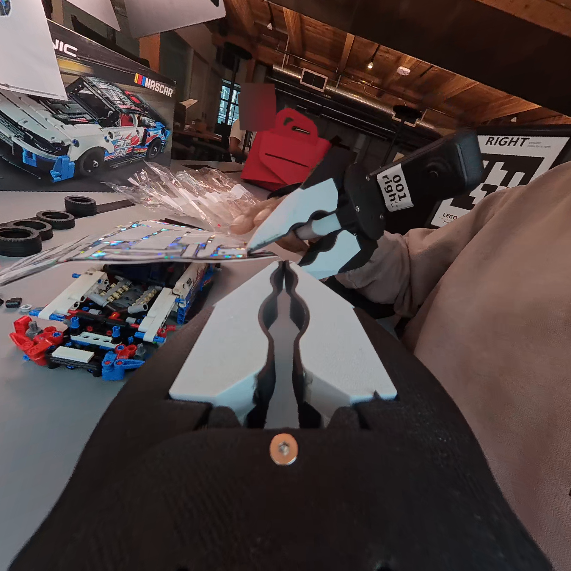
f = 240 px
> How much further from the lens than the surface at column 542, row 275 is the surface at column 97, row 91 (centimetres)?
around 23.1cm
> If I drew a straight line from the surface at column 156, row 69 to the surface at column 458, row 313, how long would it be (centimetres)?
around 470.3cm
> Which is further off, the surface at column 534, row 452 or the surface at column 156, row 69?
the surface at column 156, row 69
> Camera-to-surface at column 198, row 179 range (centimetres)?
around 62.1cm
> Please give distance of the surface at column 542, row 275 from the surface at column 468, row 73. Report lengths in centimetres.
around 434.2cm
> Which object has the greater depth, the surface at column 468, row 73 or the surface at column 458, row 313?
the surface at column 468, row 73
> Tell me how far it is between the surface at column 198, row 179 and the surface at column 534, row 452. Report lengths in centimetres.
around 72.3cm
